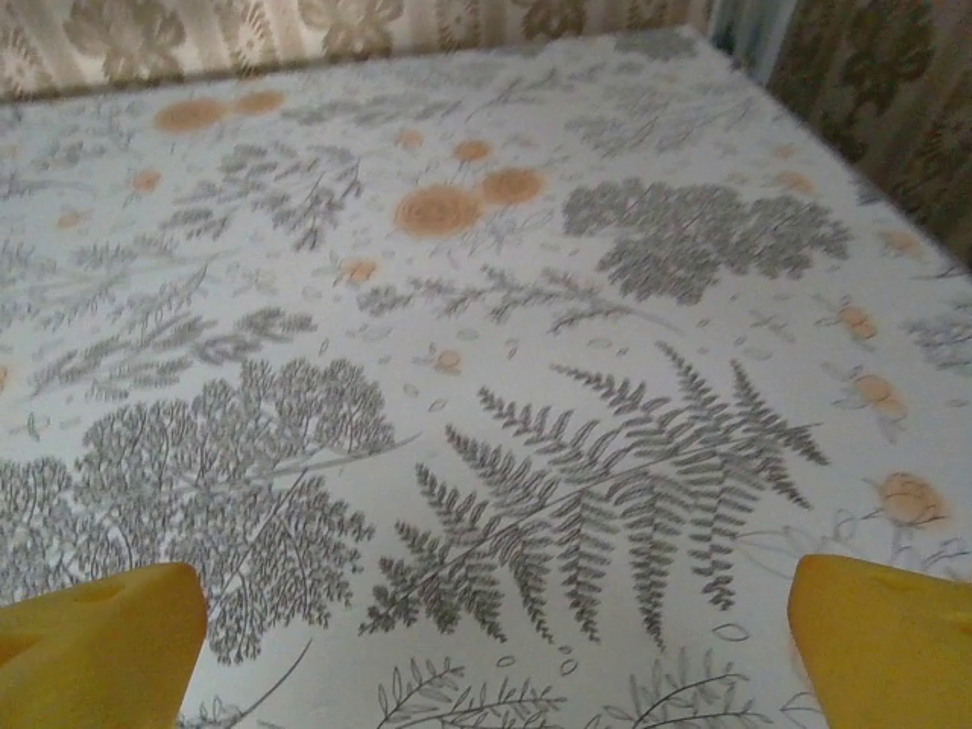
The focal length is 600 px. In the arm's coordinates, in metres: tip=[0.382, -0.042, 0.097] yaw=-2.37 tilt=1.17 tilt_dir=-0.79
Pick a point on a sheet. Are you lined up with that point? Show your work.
Sheet: at (494, 363)
Spot straight below the gripper: (504, 706)
Offset right in the image ≈ -0.001 m
Offset up in the image ≈ 0.115 m
Image right, in the arm's axes = (cos(yaw), sin(yaw)) = (cos(-2.37), sin(-2.37)) = (-0.717, -0.697)
Image up, in the arm's axes = (-sin(yaw), cos(yaw)) = (0.697, -0.717)
Move = offset right × image right + offset up × image up = -0.001 × (-0.717, -0.697) + 0.115 × (0.697, -0.717) = (0.081, -0.082) m
Target = tip + move = (0.382, -0.042) + (0.081, -0.082) = (0.463, -0.124) m
Length of the move = √(0.081² + (-0.082)²) = 0.115 m
Lined up (within 0.02 m)? 0.115 ≥ 0.02, so no
